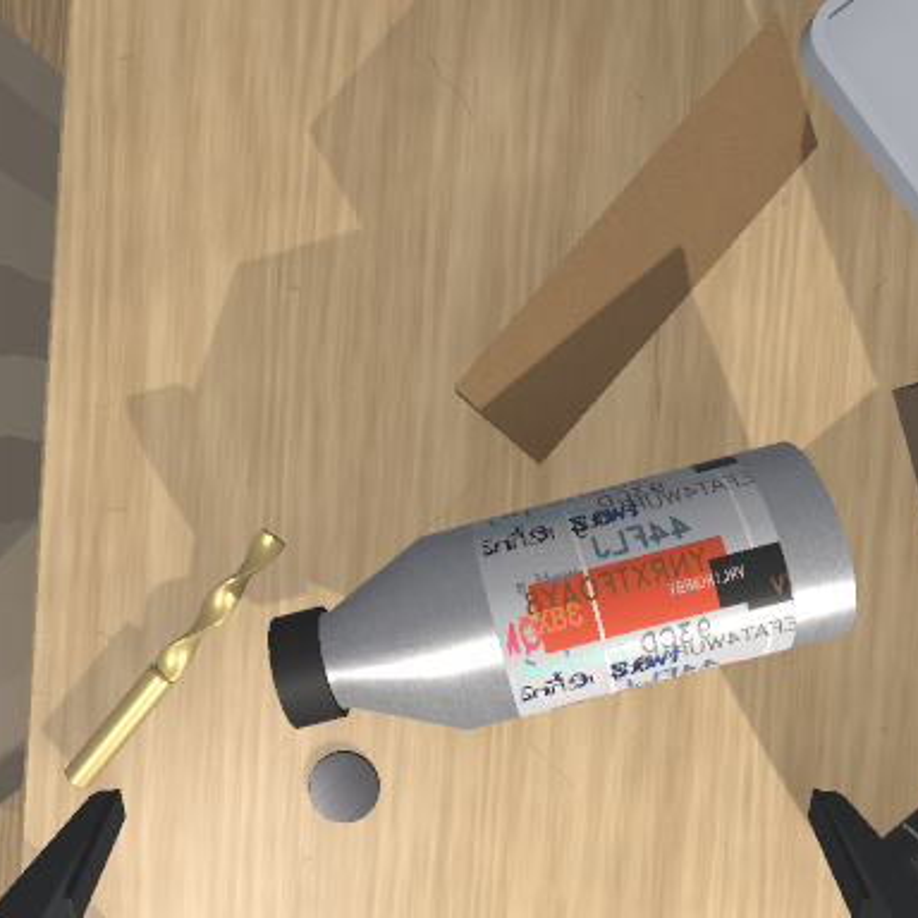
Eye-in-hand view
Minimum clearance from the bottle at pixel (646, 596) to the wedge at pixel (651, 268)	2 centimetres
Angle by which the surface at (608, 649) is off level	22 deg
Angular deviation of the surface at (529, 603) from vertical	76 deg
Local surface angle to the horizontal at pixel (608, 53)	0 deg
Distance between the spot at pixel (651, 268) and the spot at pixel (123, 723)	20 centimetres
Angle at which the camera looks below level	88 deg
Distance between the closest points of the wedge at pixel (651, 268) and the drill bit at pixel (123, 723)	7 centimetres
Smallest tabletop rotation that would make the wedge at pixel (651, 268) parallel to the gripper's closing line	49 deg
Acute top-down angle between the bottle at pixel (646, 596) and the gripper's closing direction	15 deg
